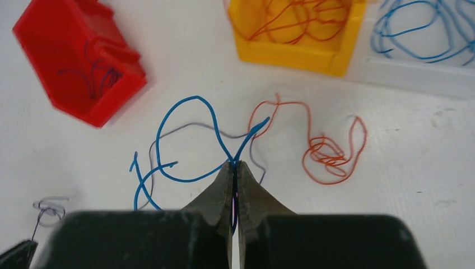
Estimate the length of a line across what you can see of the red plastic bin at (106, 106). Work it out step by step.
Physical size ≈ 13.1 cm
Edges: (40, 79), (119, 31)
Apparent size = √((119 − 40)² + (79 − 31)²) = 92 px
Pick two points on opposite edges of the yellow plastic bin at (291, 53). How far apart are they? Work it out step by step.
Physical size ≈ 11.9 cm
Edges: (234, 38), (356, 38)
Apparent size = 356 − 234 = 122 px
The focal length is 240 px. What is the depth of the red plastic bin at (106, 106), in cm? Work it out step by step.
Distance = focal length × physical size ÷ apparent size = 240 × 13.1 ÷ 92 = 34.2 cm
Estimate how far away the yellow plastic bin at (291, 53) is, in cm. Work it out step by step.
Distance = focal length × physical size ÷ apparent size = 240 × 11.9 ÷ 122 = 23.4 cm
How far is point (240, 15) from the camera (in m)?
0.242
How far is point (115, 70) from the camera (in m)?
0.388
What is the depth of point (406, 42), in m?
0.249
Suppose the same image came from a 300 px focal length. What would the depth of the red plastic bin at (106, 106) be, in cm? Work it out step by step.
Distance = focal length × physical size ÷ apparent size = 300 × 13.1 ÷ 92 = 42.7 cm
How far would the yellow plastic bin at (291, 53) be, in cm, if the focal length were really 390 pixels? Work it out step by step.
Distance = focal length × physical size ÷ apparent size = 390 × 11.9 ÷ 122 = 38.0 cm
